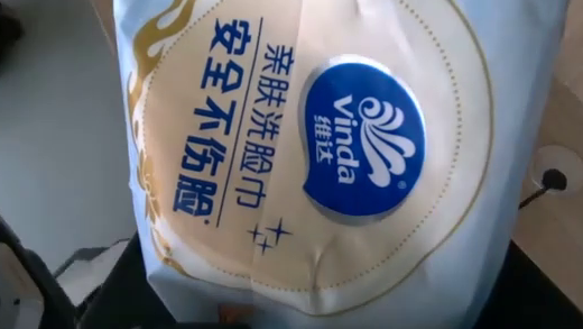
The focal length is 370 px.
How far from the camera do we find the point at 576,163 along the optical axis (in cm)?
42.4

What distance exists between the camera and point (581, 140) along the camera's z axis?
431 mm

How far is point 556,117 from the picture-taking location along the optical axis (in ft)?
1.446

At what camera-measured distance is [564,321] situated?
7.1 cm

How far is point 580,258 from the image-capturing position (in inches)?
15.62

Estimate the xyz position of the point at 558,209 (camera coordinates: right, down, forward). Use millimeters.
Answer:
(290, 49, 411)

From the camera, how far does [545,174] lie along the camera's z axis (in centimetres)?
42.3

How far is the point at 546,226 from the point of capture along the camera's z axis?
40.7 centimetres

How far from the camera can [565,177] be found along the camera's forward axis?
1.380 feet

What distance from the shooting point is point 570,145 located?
0.430 meters
